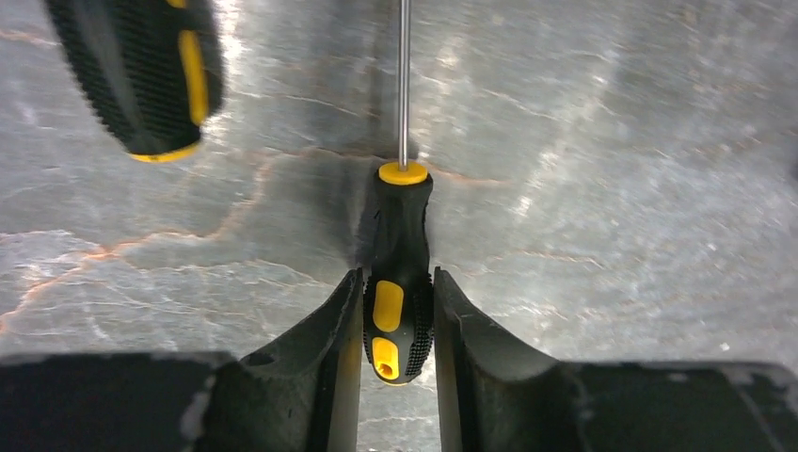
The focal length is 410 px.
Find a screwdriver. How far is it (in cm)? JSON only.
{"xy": [142, 54], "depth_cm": 8.1}
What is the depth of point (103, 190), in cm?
12.0
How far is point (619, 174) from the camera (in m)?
0.148
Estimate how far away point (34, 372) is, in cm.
3.3
